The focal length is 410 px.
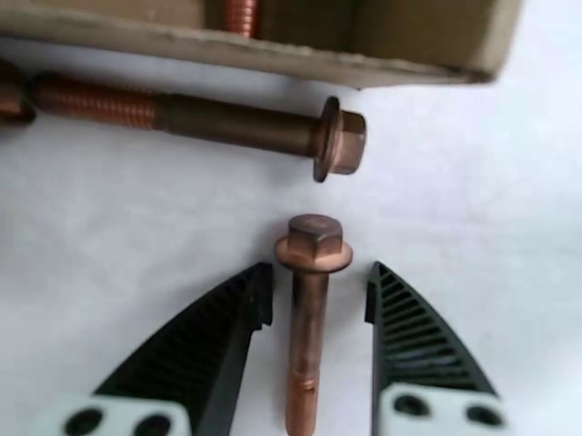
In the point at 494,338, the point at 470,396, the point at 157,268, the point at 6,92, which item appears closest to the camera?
the point at 470,396

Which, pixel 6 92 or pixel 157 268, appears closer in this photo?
pixel 6 92

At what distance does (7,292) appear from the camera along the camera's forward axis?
4.79 inches

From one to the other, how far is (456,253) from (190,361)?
95mm

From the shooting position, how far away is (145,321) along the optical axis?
0.132m

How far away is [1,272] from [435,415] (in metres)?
0.121

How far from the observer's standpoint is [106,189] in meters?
0.120

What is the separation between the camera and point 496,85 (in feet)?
0.415

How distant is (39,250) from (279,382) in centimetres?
8.8

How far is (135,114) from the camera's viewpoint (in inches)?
4.17

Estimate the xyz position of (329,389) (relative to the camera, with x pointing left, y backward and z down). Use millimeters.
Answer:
(-14, -149, 62)

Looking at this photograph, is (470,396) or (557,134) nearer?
(470,396)

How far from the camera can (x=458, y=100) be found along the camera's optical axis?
12.6cm

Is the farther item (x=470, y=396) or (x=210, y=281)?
(x=210, y=281)

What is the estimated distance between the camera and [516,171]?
0.135 m

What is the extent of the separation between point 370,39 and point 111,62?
0.223 feet

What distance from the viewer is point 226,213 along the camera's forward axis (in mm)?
127

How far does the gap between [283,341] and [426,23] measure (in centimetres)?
10.5

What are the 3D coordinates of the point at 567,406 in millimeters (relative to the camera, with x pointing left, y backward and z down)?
(-112, -166, 77)

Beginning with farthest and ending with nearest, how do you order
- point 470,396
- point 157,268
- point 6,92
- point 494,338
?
point 494,338, point 157,268, point 6,92, point 470,396

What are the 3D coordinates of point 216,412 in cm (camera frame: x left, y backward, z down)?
(1.6, -8.6, 4.1)

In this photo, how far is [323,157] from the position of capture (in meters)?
0.108
